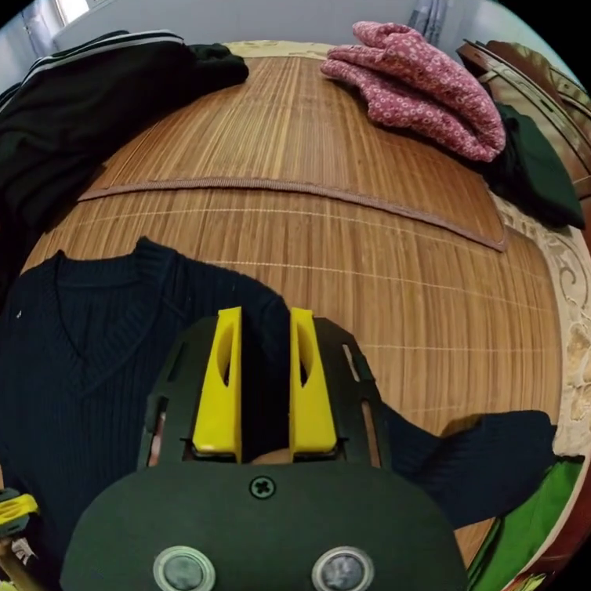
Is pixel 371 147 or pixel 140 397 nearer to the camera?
pixel 140 397

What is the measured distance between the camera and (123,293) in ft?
0.68

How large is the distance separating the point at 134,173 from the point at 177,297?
0.26 m

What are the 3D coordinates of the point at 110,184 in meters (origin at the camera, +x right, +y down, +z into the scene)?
(-0.306, -0.205, 0.262)

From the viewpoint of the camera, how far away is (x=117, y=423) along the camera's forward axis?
15.9cm

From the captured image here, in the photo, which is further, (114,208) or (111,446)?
(114,208)

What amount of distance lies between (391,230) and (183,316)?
0.28 metres

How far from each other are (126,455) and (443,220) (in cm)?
53.2

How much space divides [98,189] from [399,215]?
49.3 centimetres

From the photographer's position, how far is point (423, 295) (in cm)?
25.5

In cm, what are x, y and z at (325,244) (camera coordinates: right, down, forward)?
(3.7, -6.0, 25.8)

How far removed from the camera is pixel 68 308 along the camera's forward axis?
193 mm

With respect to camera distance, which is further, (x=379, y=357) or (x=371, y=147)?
(x=371, y=147)

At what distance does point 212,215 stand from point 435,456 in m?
0.40

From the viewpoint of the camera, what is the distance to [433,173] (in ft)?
1.12

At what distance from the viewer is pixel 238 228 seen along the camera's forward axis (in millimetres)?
254

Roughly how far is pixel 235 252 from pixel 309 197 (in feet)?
0.41

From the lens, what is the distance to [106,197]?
25.9 centimetres

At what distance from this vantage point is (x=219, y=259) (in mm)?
239

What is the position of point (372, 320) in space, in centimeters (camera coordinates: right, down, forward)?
(8.7, 2.7, 23.7)

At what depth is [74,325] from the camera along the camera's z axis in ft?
0.61
